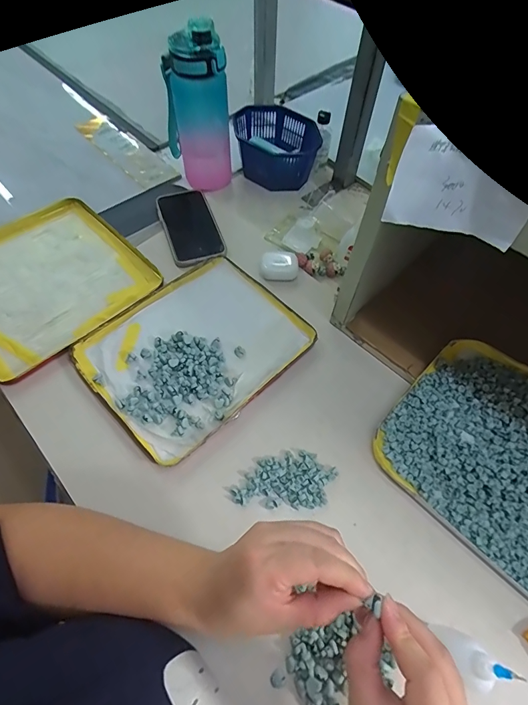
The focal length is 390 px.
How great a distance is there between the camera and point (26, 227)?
1.986 ft

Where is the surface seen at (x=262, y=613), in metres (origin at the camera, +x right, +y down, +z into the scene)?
(-0.001, 0.166, 0.245)

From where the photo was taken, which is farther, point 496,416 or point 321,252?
point 321,252

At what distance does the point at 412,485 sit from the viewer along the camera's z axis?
39.6 cm

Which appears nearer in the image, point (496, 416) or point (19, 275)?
point (496, 416)

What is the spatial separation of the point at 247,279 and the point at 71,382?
25.9 cm

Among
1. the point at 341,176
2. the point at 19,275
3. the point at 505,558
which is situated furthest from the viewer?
the point at 341,176

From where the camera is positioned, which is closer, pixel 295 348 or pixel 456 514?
pixel 456 514

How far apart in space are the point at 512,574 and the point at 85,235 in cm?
67.7

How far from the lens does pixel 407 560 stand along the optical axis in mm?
370

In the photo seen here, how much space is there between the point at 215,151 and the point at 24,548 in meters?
0.61

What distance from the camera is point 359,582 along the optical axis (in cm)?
24.4

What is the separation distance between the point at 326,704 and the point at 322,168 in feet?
2.45

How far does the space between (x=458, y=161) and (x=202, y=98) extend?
1.494 feet

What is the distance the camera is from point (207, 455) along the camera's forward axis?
0.41 meters

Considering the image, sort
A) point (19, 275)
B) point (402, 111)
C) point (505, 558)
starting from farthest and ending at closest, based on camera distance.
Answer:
point (19, 275), point (505, 558), point (402, 111)

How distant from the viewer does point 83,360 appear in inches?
18.14

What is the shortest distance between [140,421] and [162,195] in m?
0.38

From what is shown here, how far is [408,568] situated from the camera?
365 millimetres

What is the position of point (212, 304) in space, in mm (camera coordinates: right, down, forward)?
(-68, -64, 510)

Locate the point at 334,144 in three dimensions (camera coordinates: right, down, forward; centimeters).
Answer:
(12.6, -37.2, 69.1)

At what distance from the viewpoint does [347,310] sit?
46.7 cm

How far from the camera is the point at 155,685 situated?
0.793 ft
